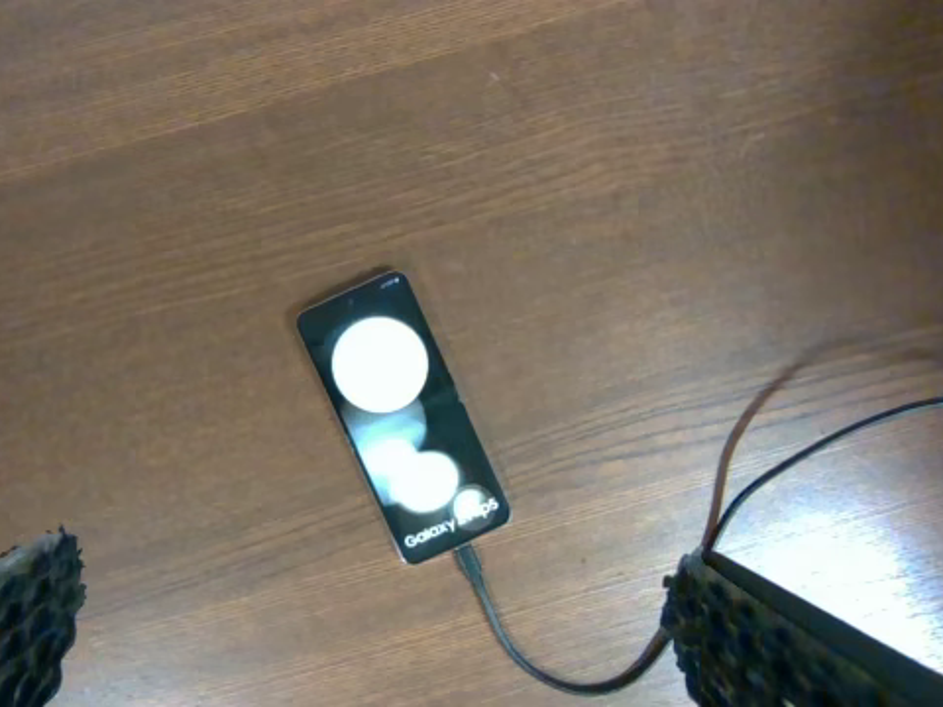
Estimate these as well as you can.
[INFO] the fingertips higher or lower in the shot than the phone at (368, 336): lower
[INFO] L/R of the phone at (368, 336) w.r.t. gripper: left
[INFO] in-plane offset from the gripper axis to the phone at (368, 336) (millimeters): 12 left and 84 down
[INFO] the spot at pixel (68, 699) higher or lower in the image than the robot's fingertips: lower
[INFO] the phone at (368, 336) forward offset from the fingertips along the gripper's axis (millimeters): 273
